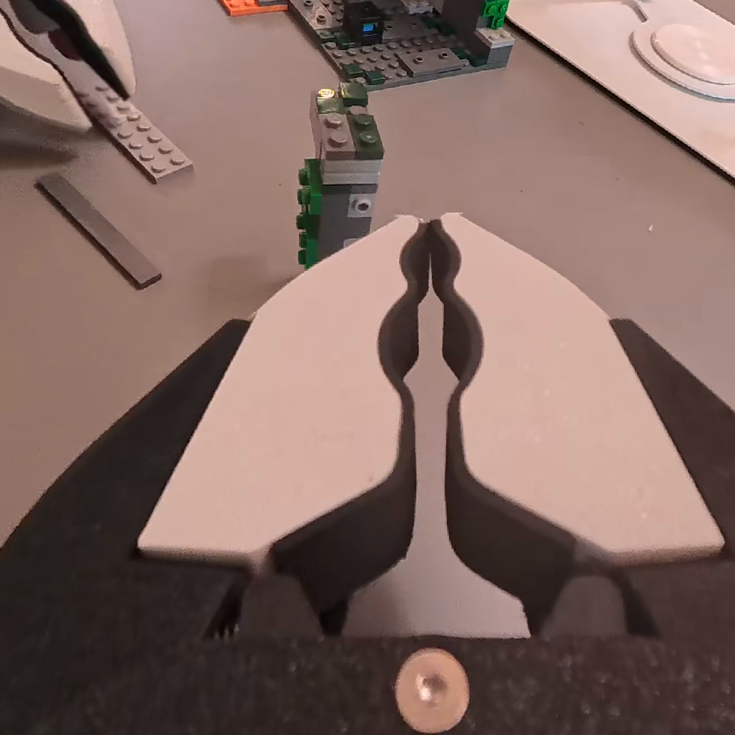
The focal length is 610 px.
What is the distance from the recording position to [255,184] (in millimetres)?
244

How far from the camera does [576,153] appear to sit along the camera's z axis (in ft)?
0.922

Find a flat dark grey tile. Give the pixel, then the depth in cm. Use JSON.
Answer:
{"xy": [98, 231], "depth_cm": 22.1}

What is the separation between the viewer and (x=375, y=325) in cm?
9.5

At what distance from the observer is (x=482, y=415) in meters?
0.080

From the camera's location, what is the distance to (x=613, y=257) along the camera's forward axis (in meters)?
0.247

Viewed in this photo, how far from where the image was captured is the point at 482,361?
0.287 feet

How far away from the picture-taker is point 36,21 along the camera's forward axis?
0.787ft

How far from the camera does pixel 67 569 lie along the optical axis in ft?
0.231
